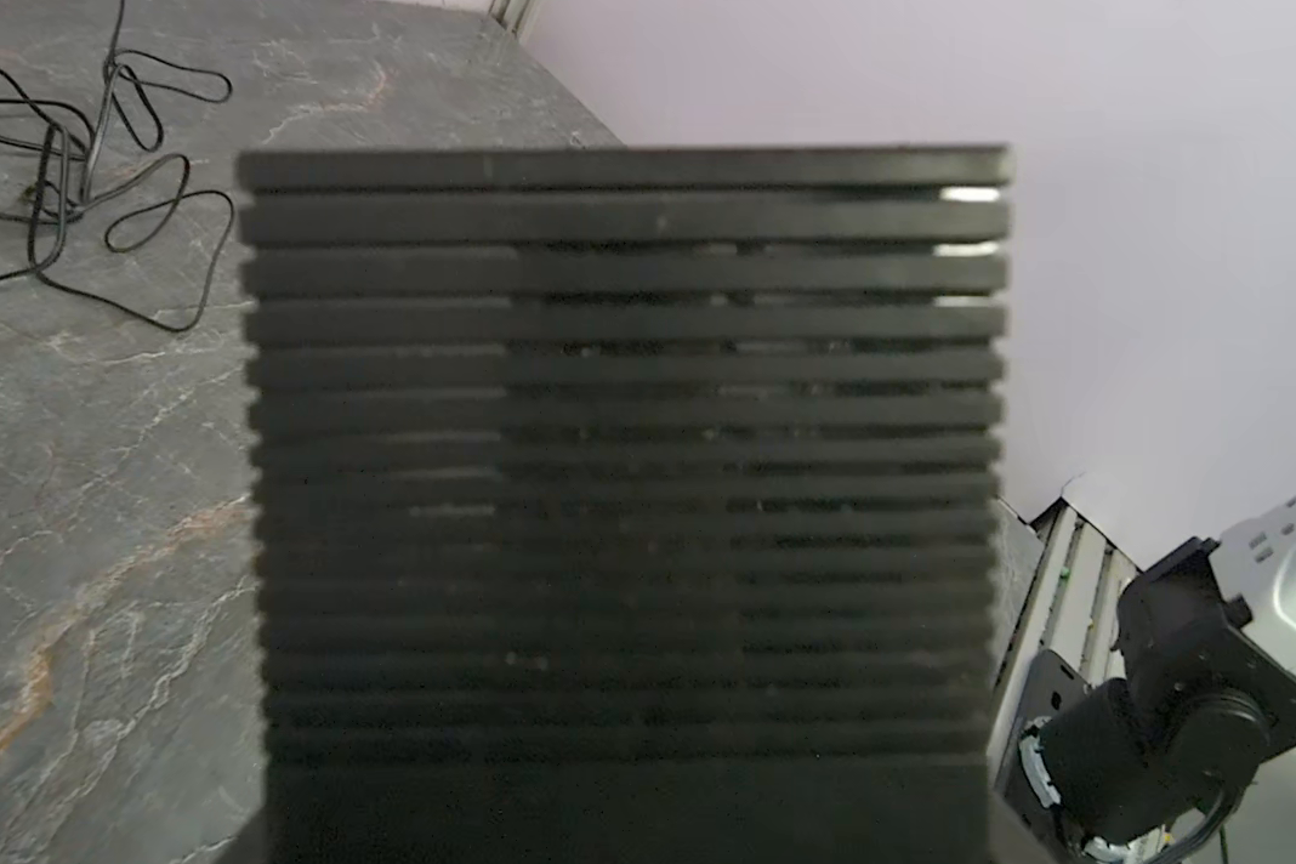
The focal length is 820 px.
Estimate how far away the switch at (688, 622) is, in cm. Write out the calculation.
True size ≈ 6.1 cm
Endpoints: (260, 625), (991, 620)
Size in pixels = √((991 − 260)² + (625 − 620)²) = 731 px
Distance = focal length × true size / size in pixels = 820 × 6.1 / 731 = 6.8 cm
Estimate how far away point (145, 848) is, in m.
0.24
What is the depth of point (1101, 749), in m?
0.41
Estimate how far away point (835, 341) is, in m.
0.07
